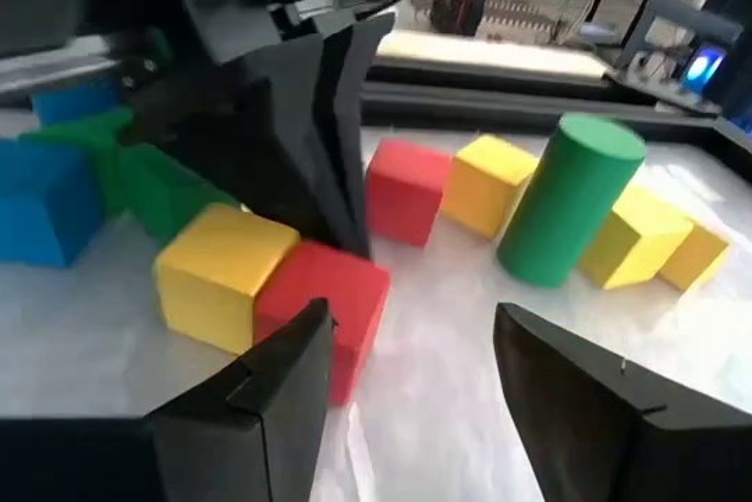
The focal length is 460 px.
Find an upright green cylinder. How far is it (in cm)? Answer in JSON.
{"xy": [568, 195], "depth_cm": 16.0}
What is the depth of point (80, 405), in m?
0.115
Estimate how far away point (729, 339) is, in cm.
17.4
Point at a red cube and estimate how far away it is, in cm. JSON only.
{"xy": [341, 280], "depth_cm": 12.8}
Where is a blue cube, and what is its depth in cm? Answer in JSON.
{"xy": [17, 202], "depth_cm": 13.0}
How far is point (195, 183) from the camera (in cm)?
15.3
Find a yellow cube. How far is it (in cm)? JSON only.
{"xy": [222, 272], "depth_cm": 12.0}
